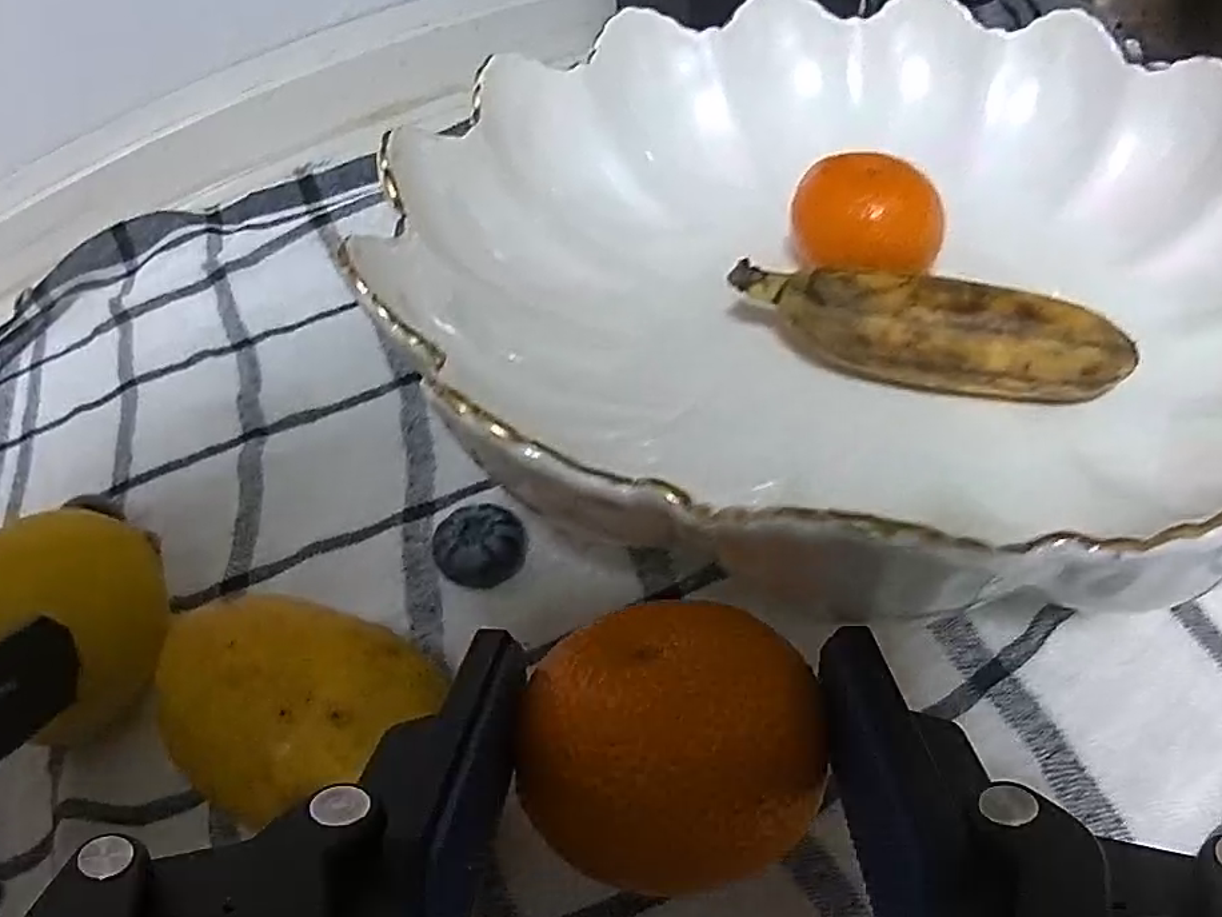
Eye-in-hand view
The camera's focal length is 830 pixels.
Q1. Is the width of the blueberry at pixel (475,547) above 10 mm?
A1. yes

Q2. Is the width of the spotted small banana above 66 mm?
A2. no

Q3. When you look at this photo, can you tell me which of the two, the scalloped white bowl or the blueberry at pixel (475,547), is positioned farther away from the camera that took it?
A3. scalloped white bowl

